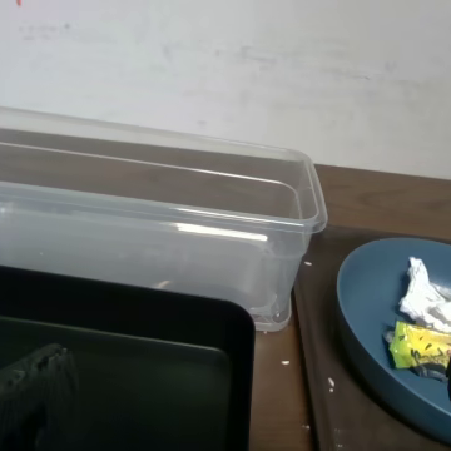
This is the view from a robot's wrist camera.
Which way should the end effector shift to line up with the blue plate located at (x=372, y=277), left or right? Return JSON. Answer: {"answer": "right"}
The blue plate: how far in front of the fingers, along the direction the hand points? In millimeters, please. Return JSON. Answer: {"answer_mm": 238}
